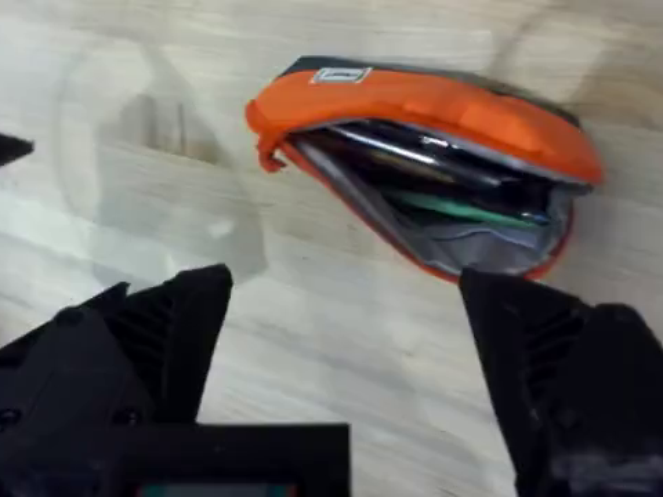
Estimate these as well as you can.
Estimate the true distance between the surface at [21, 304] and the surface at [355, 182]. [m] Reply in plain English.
From the surface at [21, 304] to the surface at [355, 182] it is 0.504 metres.
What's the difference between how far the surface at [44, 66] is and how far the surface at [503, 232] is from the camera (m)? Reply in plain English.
The range offset of the surface at [44, 66] beyond the surface at [503, 232] is 0.163 metres.
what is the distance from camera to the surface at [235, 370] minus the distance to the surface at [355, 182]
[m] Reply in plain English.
The surface at [235, 370] sits deeper in the scene than the surface at [355, 182], by 0.208 metres.
